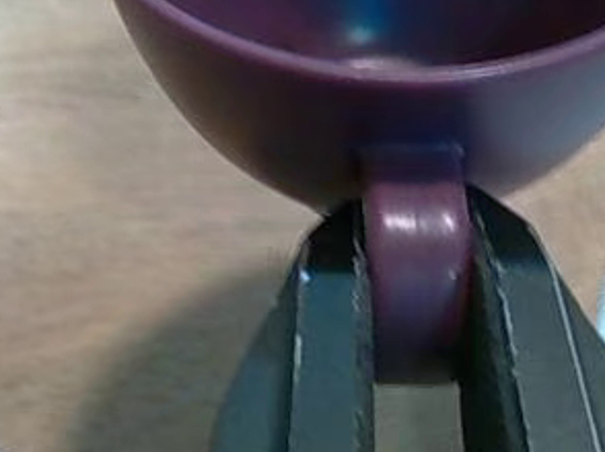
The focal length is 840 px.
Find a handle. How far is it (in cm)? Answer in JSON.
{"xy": [418, 216], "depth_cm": 9.0}
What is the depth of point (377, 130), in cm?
9.8
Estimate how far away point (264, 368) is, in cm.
7.7
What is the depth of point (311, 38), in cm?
18.0
